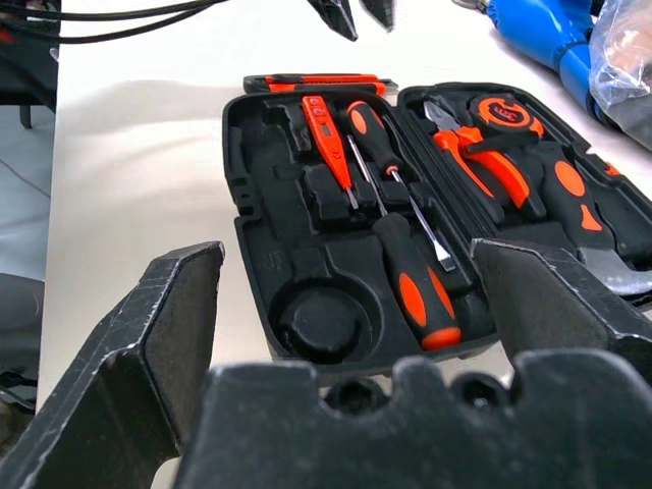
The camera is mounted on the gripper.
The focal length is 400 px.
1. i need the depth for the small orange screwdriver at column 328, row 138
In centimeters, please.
30.7 centimeters, roughly.
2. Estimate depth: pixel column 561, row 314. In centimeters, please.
Around 6.6 centimeters.
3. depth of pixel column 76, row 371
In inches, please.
Close to 2.1 inches.
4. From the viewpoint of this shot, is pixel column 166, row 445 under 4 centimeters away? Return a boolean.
False
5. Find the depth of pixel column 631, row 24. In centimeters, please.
It's about 35.9 centimeters away.
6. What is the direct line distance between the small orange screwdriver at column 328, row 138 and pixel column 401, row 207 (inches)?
Around 3.2 inches, point to point.
